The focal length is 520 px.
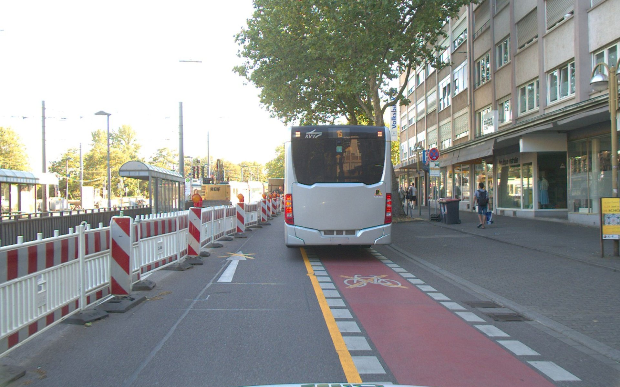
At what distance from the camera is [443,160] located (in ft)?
96.1

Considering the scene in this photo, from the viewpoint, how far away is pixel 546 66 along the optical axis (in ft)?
69.4

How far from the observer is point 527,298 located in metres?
7.85

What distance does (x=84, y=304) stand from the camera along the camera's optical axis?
20.9 feet

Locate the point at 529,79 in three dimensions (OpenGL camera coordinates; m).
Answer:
(9.37, 4.63, -22.79)

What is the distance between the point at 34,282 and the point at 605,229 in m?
10.9

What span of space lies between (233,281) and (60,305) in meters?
3.81

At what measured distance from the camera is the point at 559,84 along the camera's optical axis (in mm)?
20430

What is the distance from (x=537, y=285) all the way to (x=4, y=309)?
7.70 metres

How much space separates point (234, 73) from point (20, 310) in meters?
21.1

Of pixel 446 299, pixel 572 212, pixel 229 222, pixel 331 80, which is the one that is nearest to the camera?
pixel 446 299

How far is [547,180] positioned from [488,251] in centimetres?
1163

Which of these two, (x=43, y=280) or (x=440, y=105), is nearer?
(x=43, y=280)

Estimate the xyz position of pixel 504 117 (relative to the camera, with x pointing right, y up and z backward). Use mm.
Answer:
(9871, 3607, -27123)

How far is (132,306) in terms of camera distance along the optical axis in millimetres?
7012

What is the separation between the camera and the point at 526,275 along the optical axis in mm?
9771

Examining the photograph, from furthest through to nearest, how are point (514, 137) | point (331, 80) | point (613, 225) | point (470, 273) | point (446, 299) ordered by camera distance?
1. point (331, 80)
2. point (514, 137)
3. point (613, 225)
4. point (470, 273)
5. point (446, 299)

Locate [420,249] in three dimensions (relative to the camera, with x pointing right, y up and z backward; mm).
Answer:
(2957, -1576, -14571)

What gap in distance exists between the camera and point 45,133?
39061mm

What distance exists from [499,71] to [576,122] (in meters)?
9.85

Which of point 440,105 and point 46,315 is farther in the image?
point 440,105

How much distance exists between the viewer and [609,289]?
8102 millimetres

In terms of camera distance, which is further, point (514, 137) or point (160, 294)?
point (514, 137)
